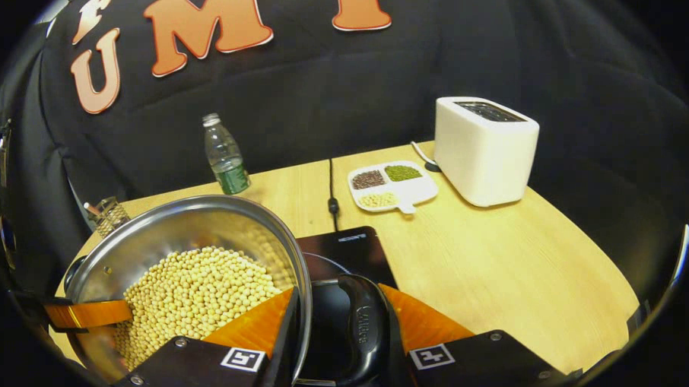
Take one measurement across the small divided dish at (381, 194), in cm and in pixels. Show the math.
True size ≈ 16.1 cm
Opposite edges: (349, 187), (436, 187)
Size in pixels = 436 - 349 = 87 px
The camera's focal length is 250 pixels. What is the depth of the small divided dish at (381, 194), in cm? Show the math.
Depth = focal length · true size / size in pixels = 250 · 16.1 / 87 = 46.3 cm
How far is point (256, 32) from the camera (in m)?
0.47
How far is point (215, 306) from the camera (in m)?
0.18
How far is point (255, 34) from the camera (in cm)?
47.6
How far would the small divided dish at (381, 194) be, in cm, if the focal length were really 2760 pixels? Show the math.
Depth = focal length · true size / size in pixels = 2760 · 16.1 / 87 = 510.8 cm
